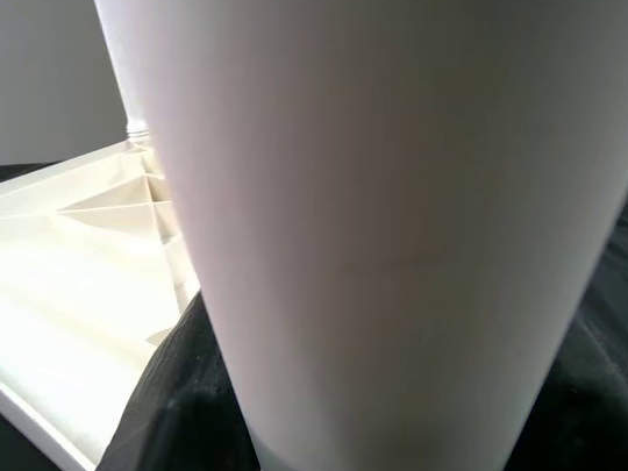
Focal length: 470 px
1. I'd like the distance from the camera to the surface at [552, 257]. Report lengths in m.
Roughly 0.051 m from the viewpoint.
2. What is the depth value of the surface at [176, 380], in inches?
I'd say 2.4 in.
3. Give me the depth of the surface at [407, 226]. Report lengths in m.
Around 0.046 m.
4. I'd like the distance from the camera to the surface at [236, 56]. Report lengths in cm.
Looks like 4.0 cm.
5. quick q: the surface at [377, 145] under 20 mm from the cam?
Nope
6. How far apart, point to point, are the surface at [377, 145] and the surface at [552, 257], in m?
roughly 0.025 m
